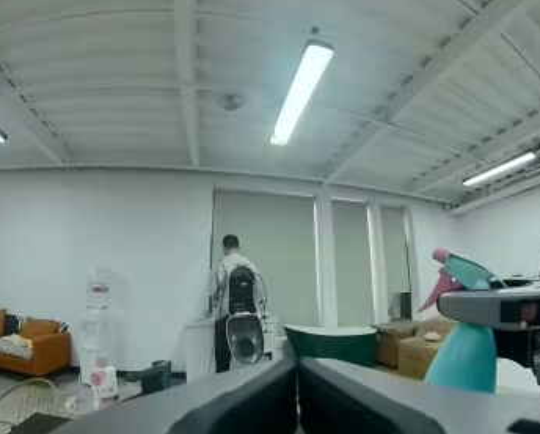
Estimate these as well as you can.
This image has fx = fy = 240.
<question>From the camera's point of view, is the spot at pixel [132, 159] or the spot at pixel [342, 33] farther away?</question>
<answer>the spot at pixel [132, 159]</answer>
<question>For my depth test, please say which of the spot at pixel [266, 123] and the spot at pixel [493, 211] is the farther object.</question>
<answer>the spot at pixel [493, 211]</answer>
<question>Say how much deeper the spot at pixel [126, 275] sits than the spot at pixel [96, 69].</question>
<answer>approx. 0.98 metres</answer>
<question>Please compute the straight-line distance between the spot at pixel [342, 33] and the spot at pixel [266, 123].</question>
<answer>approx. 1.26 metres</answer>
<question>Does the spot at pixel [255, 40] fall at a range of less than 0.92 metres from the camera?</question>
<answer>nope</answer>
